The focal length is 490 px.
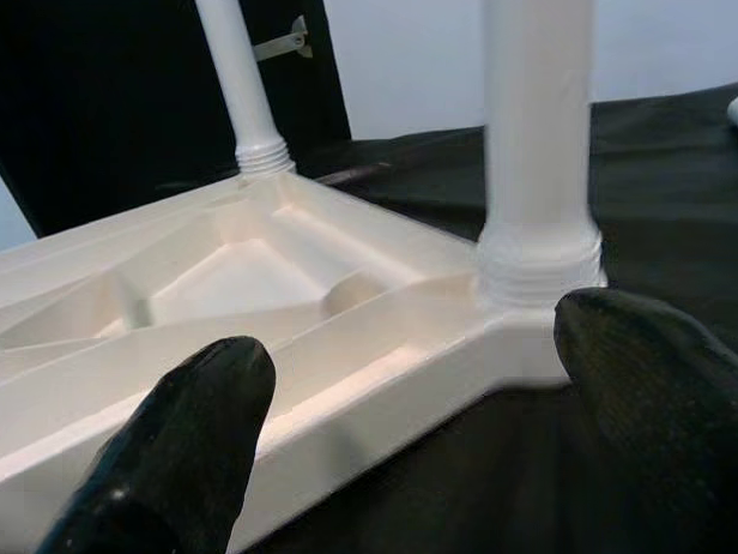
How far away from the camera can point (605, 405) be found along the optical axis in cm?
8.2

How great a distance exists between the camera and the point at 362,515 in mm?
163

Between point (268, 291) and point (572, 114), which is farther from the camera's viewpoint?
point (268, 291)

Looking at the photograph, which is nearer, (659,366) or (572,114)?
(659,366)

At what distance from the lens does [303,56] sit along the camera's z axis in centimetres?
77.3

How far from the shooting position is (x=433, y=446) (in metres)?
0.183

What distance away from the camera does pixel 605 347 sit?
0.081 m

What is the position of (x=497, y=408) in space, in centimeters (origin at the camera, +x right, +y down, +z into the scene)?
(5.2, 5.3, 19.4)

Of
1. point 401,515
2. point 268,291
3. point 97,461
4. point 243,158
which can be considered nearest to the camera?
point 97,461

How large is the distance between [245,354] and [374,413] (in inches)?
3.68

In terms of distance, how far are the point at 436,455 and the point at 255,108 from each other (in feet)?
1.226

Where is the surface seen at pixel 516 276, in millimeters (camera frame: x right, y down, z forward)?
(56, 0, 184)

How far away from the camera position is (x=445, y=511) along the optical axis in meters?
0.160

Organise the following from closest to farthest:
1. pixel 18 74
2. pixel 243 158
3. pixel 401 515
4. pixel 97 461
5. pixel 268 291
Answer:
pixel 97 461 → pixel 401 515 → pixel 268 291 → pixel 243 158 → pixel 18 74

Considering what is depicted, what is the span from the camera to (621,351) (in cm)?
7.7

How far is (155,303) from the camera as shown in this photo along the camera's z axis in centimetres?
31.3

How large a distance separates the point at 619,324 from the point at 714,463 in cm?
2.4

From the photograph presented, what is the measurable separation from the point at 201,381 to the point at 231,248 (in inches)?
12.50

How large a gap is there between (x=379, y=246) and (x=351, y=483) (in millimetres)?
166

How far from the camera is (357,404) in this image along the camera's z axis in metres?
0.172

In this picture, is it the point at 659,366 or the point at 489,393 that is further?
the point at 489,393

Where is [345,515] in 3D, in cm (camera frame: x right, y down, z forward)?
(-0.8, 8.1, 16.4)

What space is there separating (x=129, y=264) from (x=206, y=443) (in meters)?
0.296
